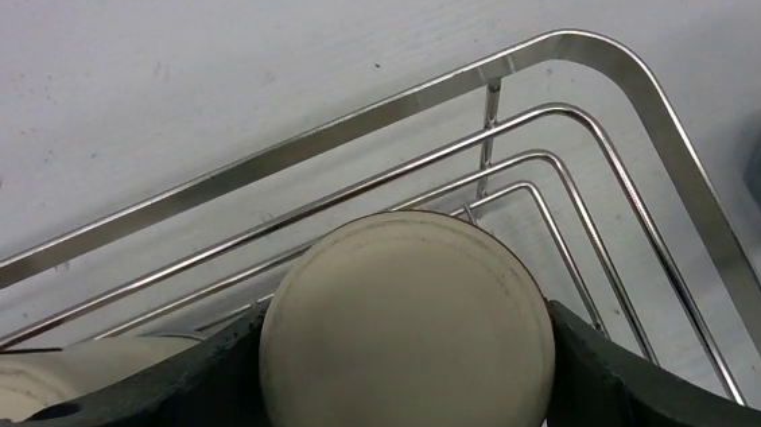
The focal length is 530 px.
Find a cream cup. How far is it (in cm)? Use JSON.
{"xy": [407, 358], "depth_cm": 10.6}
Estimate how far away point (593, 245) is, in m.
0.22
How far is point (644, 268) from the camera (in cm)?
22.7
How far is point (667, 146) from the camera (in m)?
0.12
